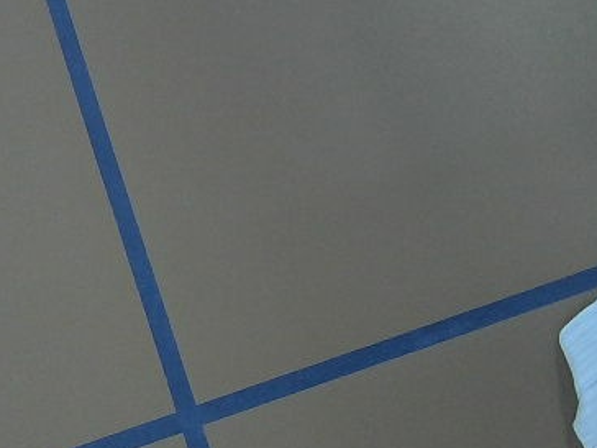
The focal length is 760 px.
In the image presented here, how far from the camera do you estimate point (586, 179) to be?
1.289ft

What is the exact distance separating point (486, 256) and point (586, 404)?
0.082 metres

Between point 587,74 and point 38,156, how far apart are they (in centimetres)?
28.4

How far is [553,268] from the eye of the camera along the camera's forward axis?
1.253ft

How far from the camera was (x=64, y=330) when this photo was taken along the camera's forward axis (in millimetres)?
362

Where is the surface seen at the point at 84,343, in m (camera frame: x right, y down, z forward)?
(-0.103, 0.058, 0.361)

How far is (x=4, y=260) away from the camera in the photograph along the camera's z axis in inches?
14.51

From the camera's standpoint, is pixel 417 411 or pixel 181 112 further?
pixel 181 112

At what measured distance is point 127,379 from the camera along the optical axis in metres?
0.359

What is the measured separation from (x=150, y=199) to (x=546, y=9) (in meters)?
0.230

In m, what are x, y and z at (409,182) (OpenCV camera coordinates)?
(0.055, -0.020, 0.388)

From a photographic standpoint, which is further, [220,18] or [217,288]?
[220,18]

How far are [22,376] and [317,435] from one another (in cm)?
14.4

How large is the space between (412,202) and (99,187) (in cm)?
15.7

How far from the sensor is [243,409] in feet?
1.177

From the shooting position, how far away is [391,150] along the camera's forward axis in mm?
392

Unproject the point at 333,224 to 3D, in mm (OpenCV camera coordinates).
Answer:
(17, 0, 381)

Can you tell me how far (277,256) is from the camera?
1.234 feet

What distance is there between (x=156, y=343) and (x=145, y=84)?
134 mm

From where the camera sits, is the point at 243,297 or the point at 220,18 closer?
the point at 243,297

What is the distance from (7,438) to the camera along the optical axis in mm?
349
